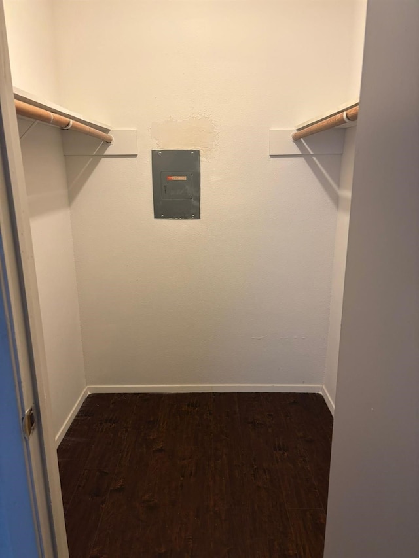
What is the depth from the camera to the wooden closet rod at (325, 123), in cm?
186.0
